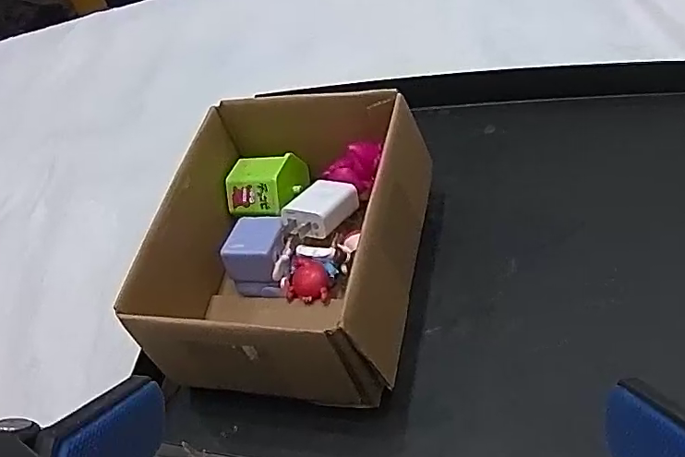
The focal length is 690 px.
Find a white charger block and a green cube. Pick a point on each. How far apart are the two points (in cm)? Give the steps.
White charger block: pixel (318, 208), depth ≈ 49.0 cm
Green cube: pixel (261, 183), depth ≈ 51.9 cm
Gap in the image plane ≈ 5.1 cm
Depth gap = 51.9 − 49.0 = 2.9 cm
Distance = √(gap in the image plane² + depth gap²) = √(5.1² + 2.9²) = 5.9 cm
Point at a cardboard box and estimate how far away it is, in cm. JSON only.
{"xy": [261, 347], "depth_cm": 38.8}
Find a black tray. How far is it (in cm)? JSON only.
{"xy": [575, 273], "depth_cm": 47.3}
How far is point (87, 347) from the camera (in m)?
0.542
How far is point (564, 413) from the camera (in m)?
0.412
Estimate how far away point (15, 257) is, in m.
0.647
